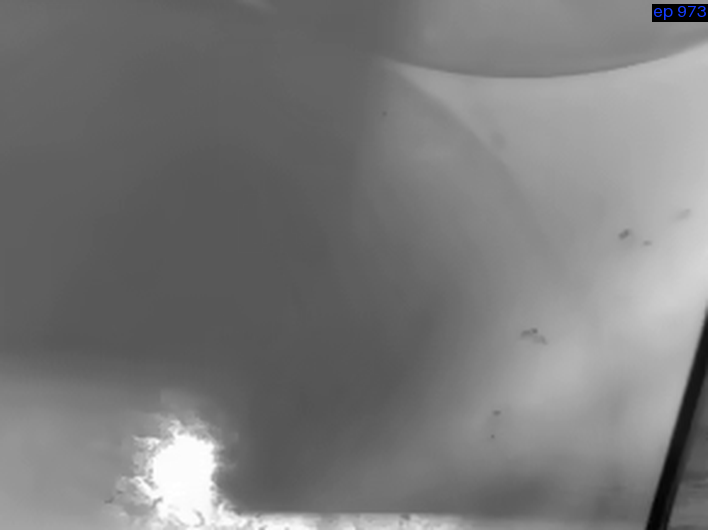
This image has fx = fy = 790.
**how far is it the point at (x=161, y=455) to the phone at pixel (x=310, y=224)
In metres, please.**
approximately 0.030 metres

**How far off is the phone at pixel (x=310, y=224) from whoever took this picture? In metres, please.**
approximately 0.076 metres

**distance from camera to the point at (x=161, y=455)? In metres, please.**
approximately 0.082 metres

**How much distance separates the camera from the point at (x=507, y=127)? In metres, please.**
approximately 0.075 metres

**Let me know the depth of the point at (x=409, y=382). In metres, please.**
approximately 0.083 metres

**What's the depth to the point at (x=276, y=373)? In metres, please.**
approximately 0.081 metres

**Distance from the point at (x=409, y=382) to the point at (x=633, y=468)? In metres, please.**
approximately 0.028 metres

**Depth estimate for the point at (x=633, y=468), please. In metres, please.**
approximately 0.091 metres

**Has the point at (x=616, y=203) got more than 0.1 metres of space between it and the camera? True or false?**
false

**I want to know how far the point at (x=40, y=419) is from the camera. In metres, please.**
approximately 0.079 metres

